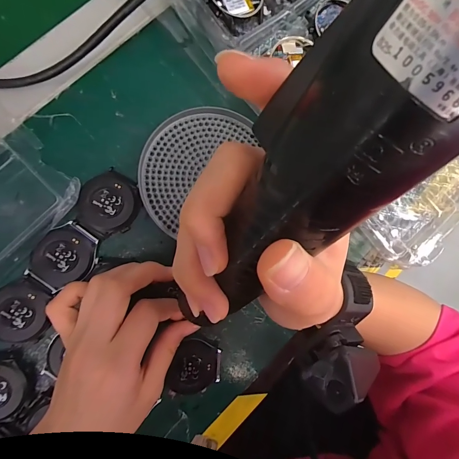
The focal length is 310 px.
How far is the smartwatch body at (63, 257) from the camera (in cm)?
23.4
